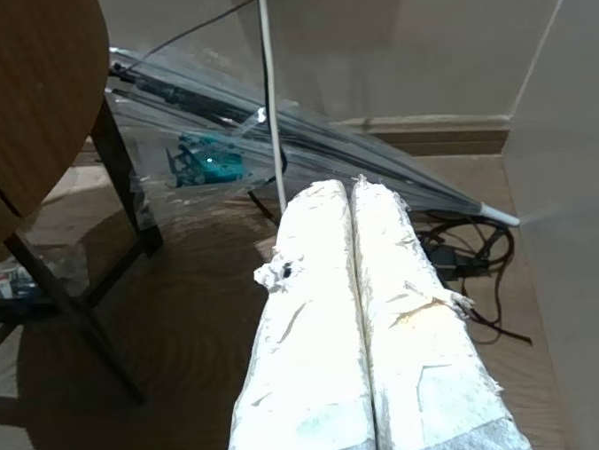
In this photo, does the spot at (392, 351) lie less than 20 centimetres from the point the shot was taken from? Yes
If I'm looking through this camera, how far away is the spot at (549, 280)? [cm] Approximately 73.5 centimetres
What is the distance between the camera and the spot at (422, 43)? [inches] Approximately 29.0 inches
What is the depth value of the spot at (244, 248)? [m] Approximately 0.859 metres
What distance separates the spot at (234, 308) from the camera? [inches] Approximately 31.9 inches
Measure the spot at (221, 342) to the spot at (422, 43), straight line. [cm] Approximately 47.8 centimetres
